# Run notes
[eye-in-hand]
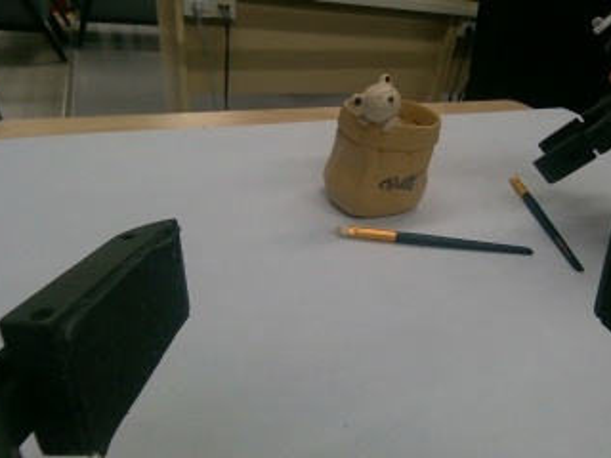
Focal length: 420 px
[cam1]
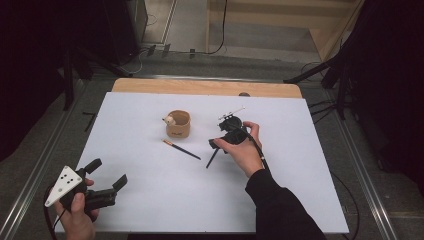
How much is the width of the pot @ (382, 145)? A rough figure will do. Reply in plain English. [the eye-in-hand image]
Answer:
The pot @ (382, 145) is roughly 7 cm across.
